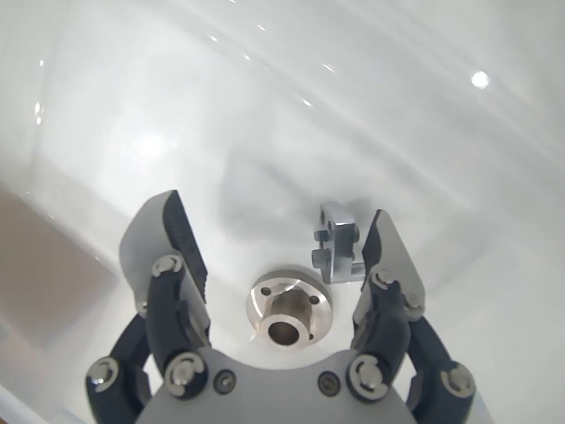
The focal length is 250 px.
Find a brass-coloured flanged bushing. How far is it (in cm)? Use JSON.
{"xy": [289, 311], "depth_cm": 14.4}
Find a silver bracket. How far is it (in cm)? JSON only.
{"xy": [333, 247], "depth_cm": 11.7}
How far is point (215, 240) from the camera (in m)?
0.156
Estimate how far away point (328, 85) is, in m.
0.115
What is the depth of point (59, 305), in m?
0.148
